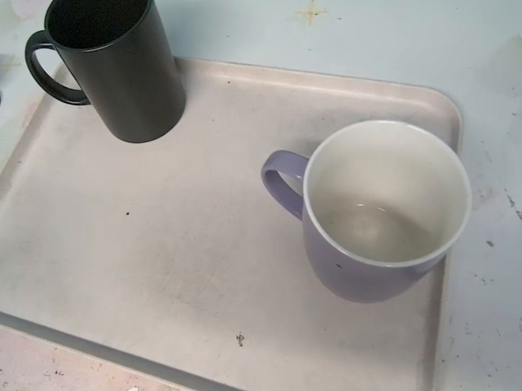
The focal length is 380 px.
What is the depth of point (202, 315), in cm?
28.7
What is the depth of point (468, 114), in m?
0.323
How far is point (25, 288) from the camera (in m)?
0.316
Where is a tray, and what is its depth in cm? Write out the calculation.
Pixel: (157, 261)
Edges: (184, 385), (226, 63)
Size in the image = √((226 - 184)² + (385 - 63)²) = 325 px
Real size ≈ 27.6 cm
Distance = focal length · real size / size in the image = 380 · 27.6 / 325 = 32.3 cm
